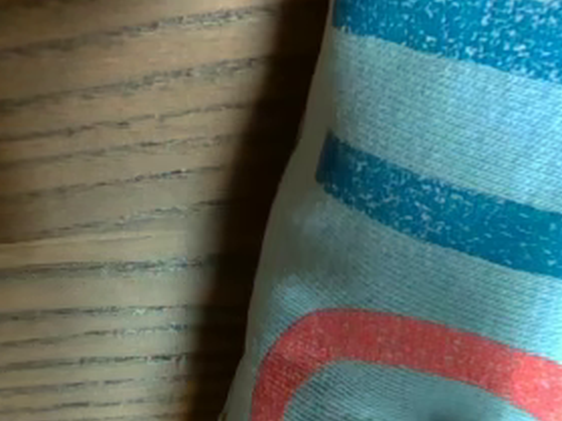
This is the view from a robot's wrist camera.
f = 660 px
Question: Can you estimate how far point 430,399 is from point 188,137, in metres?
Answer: 0.056m

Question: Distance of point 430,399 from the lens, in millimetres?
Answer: 90mm

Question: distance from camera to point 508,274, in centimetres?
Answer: 8.0cm

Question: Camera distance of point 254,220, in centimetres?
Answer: 12.0cm

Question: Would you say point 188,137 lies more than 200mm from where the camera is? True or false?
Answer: false

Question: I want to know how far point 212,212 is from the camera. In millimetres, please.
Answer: 117mm

